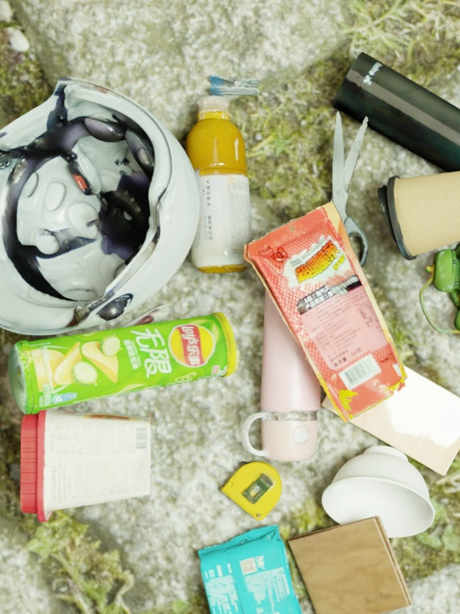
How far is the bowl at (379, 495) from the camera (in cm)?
83.2
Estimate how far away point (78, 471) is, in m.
0.757
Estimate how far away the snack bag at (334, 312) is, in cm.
80.0
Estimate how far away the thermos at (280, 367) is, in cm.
83.9
